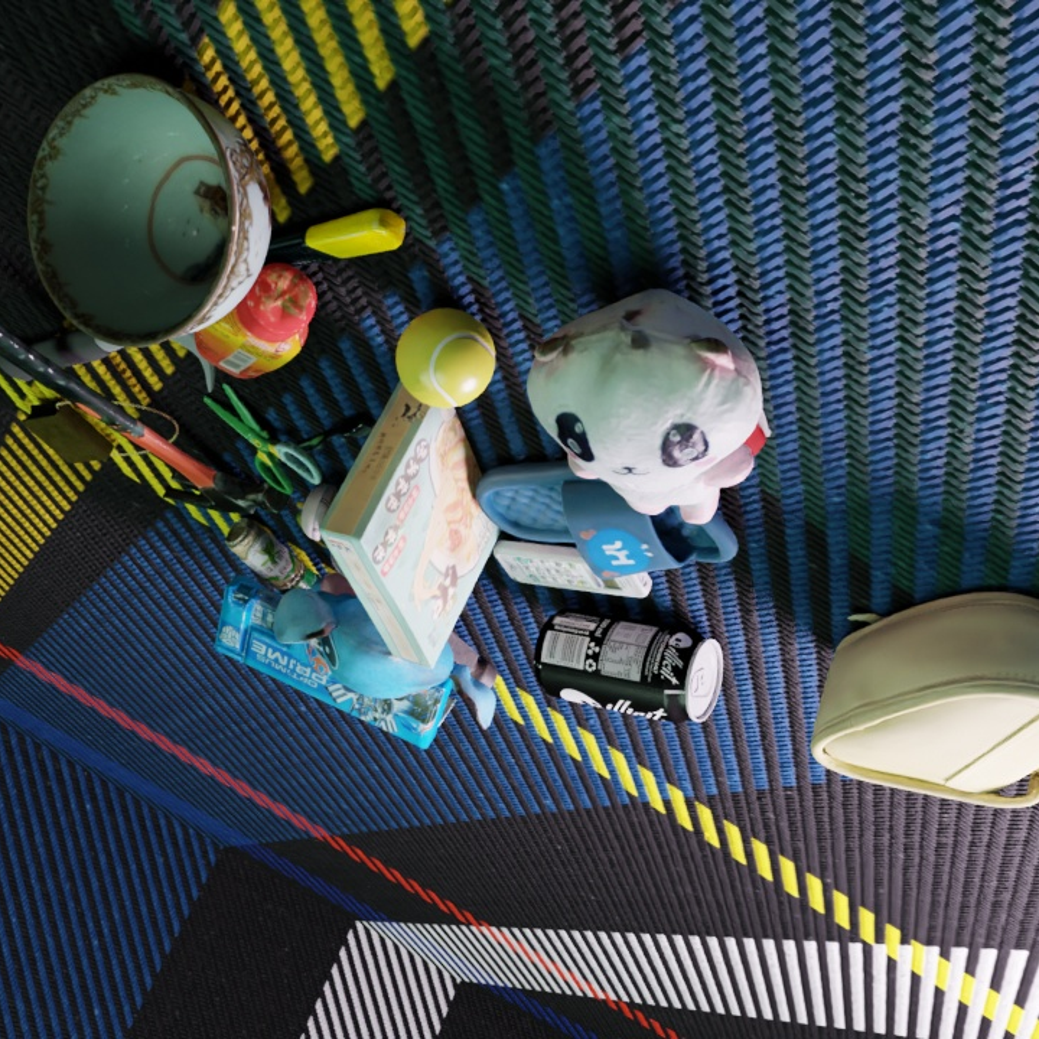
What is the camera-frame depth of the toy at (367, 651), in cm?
122.5
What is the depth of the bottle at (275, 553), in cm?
133.9
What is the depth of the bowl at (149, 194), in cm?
82.1
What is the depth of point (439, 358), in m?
0.837
